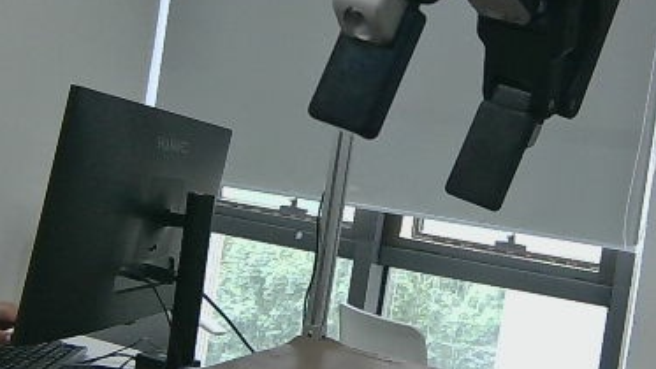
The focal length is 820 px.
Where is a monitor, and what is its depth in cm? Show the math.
Pixel: (120, 253)
Edges: (106, 327), (153, 107)
Span in the image = √((153 - 106)² + (327 - 107)²) = 225 px
True span ≈ 31.1 cm
Distance = focal length · true span / span in the image = 820 · 31.1 / 225 = 113.3 cm
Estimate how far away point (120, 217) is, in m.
1.106
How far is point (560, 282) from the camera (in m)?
2.632
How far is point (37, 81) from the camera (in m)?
2.312
